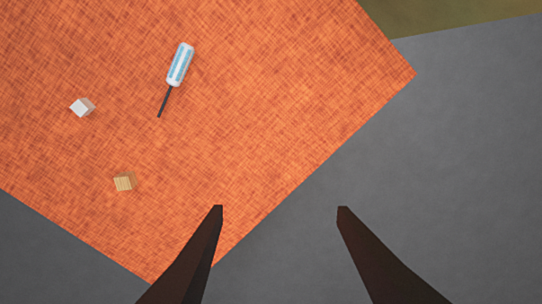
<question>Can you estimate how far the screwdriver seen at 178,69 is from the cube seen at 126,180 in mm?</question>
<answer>205</answer>
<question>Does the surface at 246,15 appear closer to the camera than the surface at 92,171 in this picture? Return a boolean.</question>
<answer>true</answer>
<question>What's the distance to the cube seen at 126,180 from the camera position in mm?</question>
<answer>433</answer>
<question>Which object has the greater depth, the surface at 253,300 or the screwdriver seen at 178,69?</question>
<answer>surface at 253,300</answer>
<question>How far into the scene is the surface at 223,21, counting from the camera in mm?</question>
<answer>387</answer>
